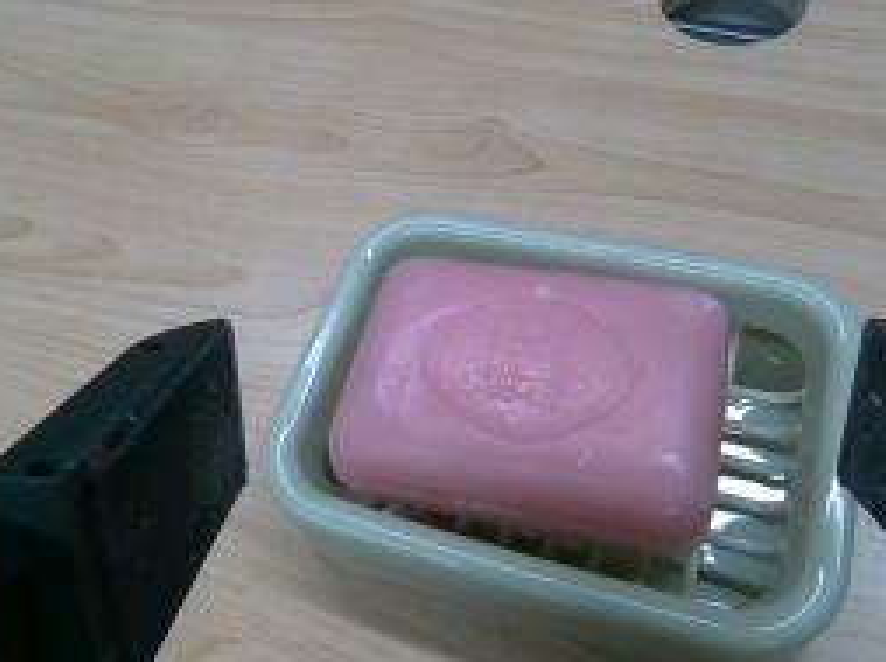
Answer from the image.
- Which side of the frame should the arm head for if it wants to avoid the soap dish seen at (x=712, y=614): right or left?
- left
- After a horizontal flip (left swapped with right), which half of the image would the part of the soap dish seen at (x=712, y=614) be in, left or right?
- left
